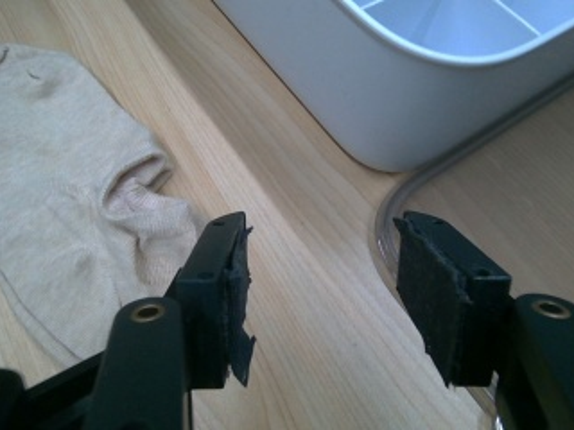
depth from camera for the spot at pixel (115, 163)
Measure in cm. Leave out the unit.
17.6
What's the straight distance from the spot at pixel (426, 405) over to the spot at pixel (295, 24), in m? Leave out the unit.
0.164
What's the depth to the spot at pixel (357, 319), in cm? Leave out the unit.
16.5
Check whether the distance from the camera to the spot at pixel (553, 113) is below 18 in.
Yes
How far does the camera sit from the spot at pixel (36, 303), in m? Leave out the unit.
0.156
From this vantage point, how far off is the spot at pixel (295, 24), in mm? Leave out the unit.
164
